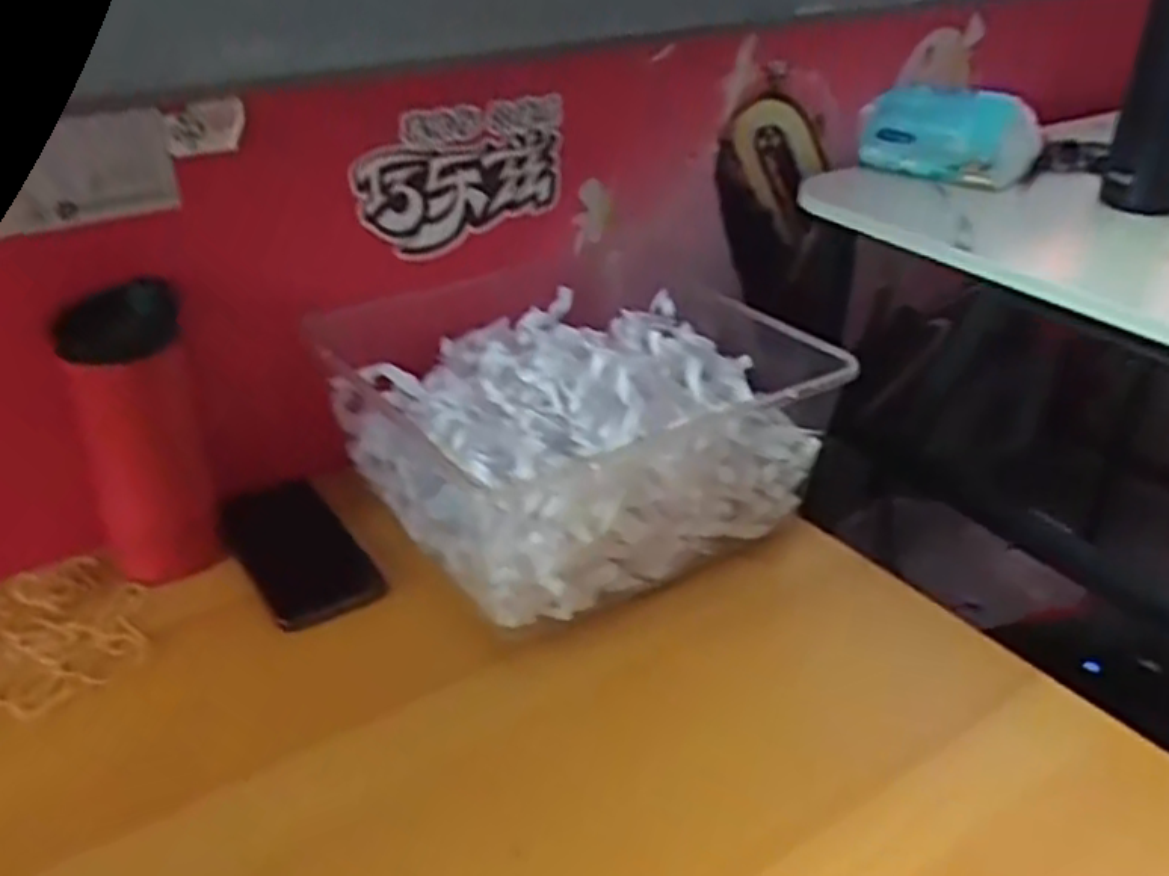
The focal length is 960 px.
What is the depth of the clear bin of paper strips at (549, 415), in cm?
70.5
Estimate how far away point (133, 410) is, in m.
0.589
